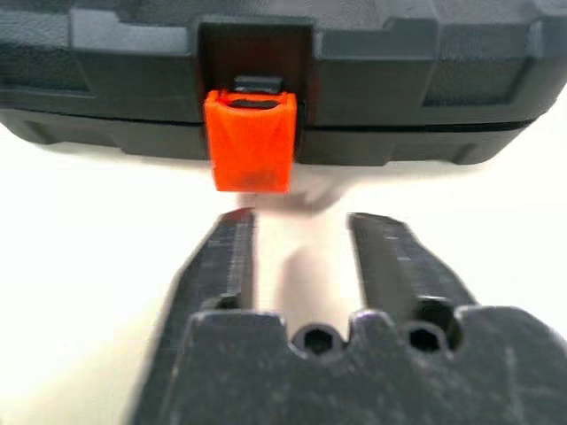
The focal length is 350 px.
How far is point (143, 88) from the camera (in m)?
0.11
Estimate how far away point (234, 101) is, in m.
0.11
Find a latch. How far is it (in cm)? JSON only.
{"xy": [250, 142], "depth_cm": 10.9}
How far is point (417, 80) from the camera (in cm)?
10.3
